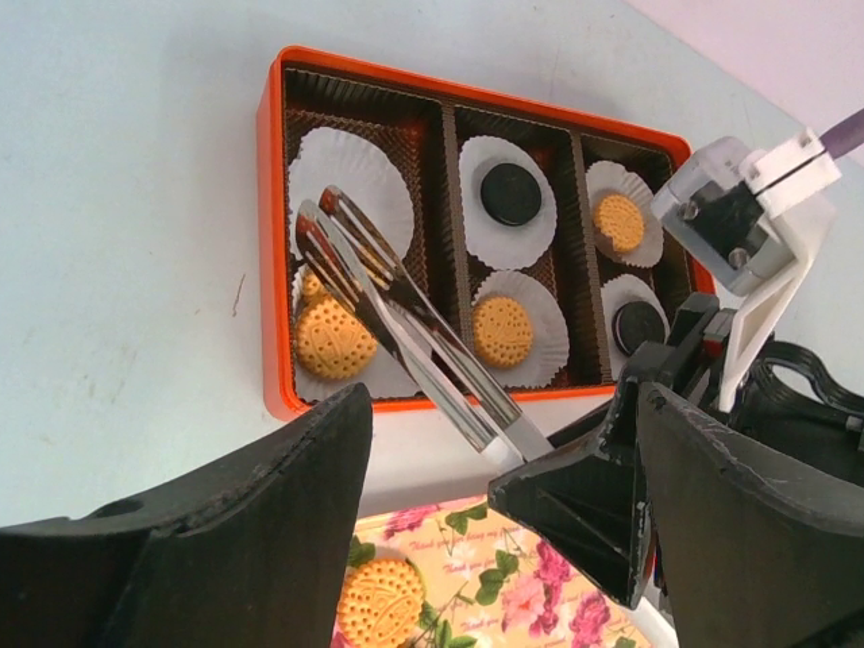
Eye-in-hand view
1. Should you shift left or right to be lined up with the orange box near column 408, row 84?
left
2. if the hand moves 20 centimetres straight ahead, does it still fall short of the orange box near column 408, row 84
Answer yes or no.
yes
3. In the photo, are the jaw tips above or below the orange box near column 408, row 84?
below
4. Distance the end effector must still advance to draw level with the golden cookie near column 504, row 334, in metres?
0.167 metres
